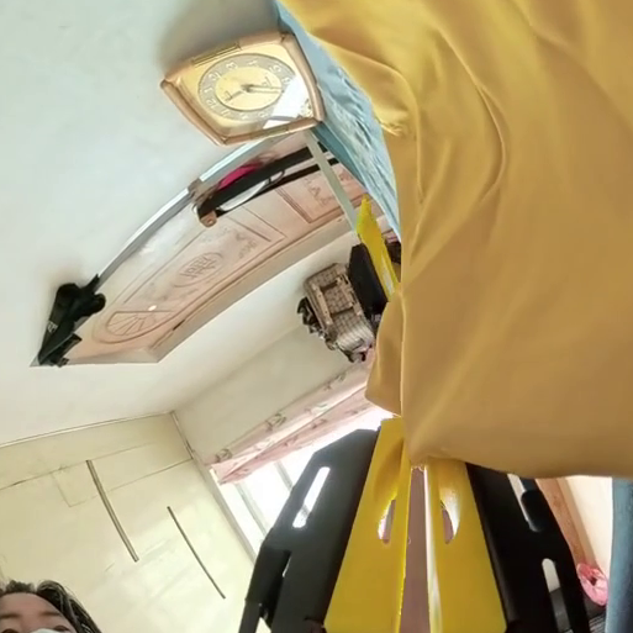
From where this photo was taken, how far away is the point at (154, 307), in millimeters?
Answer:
Roughly 2054 millimeters.
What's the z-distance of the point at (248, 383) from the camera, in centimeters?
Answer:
It's roughly 362.5 centimeters from the lens.
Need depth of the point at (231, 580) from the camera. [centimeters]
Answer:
The depth is 261.3 centimeters.
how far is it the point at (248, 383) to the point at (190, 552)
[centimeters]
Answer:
I'd say 174.7 centimeters.
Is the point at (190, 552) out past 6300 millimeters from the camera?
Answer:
no
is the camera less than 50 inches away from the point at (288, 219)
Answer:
no
